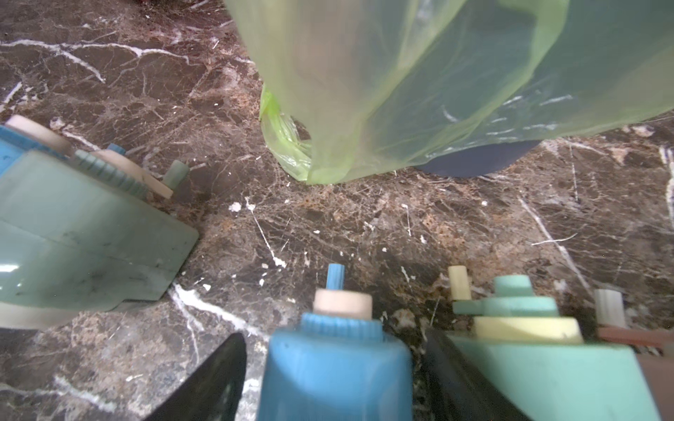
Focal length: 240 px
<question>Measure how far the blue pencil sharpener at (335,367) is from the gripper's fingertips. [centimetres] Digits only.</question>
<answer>2.5</answer>
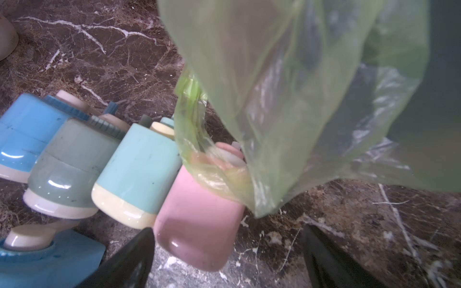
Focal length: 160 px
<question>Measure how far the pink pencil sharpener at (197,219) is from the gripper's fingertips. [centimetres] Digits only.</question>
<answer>2.3</answer>
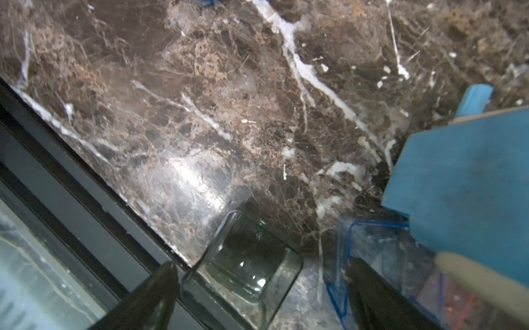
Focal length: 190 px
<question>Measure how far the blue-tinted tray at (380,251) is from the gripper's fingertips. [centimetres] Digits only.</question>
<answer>8.4</answer>
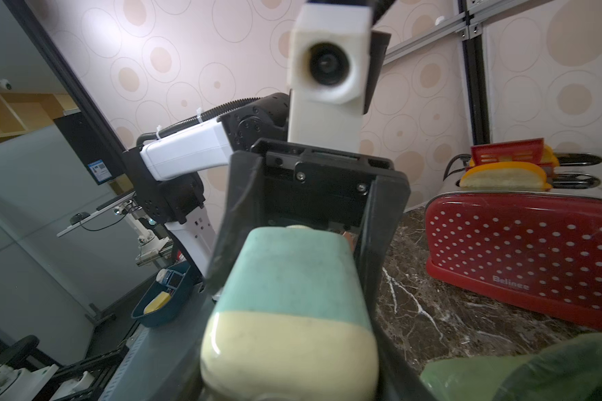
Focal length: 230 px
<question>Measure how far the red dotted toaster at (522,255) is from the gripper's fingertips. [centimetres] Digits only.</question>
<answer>42.3</answer>
